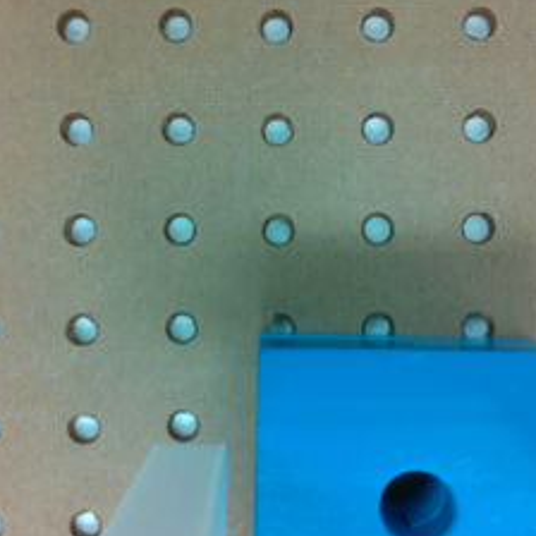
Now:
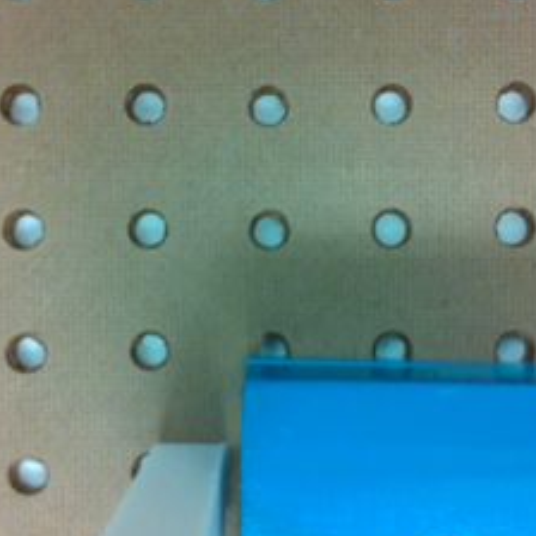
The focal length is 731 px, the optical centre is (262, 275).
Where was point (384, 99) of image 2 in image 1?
[371, 124]
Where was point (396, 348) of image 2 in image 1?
[381, 326]
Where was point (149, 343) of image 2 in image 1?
[181, 322]
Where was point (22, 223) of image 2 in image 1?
[78, 225]
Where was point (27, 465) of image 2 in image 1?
[83, 420]
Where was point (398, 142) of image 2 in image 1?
[383, 158]
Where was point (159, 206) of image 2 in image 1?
[188, 211]
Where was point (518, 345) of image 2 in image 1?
[481, 324]
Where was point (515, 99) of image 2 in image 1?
[479, 123]
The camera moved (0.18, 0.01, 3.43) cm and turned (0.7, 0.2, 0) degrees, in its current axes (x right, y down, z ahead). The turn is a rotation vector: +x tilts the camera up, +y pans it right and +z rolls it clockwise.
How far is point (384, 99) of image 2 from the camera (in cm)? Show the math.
Match in image 1: (371, 124)
Lens distortion: small
Corrected for the turn = (371, 124) rotated by (-0.7, -0.2, 0) degrees = (368, 133)
Parallax in y = 133 - 99 = 34 px
Pixels from centre = 133 - 275 = -142 px
Depth = (focal length * move down - pixels from centre * move ahead) / parallax = (731 * 0.01 - (-142) * 3.43) / 34 = (7.31 - (-487.06)) / 34 = 494.37 / 34 = 14.5 cm
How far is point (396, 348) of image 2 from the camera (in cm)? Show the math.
Match in image 1: (381, 326)
Lens distortion: small
Corrected for the turn = (381, 326) rotated by (-0.7, -0.2, 0) degrees = (378, 335)
Parallax in x = 378 - 396 = -18 px
Pixels from centre = 378 - 262 = 116 px
Depth = (focal length * move right - pixels from centre * move ahead) / parallax = (731 * 0.18 - 116 * 3.43) / (-18) = (131.58 - 397.88) / (-18) = -266.3 / (-18) = 14.8 cm
